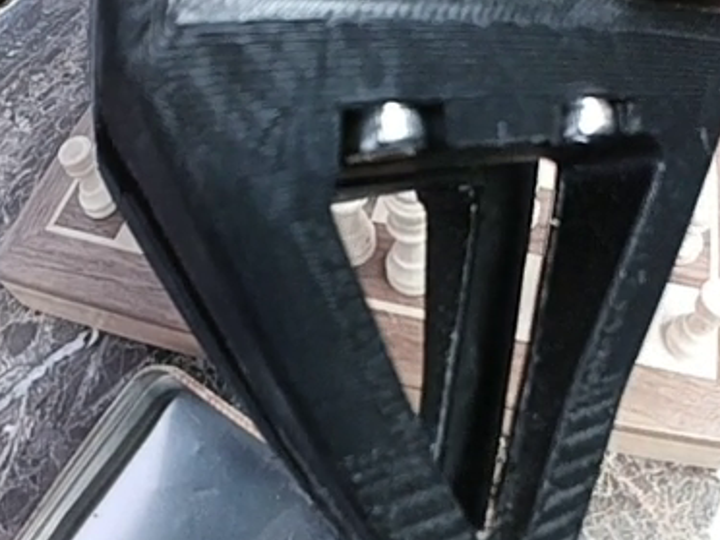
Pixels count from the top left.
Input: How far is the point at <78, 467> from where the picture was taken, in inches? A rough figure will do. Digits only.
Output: 9
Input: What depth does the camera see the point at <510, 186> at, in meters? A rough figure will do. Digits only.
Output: 0.08
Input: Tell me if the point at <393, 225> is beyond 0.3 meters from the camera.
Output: No
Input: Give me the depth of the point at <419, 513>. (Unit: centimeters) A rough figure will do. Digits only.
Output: 6
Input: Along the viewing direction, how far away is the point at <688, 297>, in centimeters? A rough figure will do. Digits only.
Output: 21
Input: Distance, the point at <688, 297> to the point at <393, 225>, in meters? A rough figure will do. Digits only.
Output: 0.11
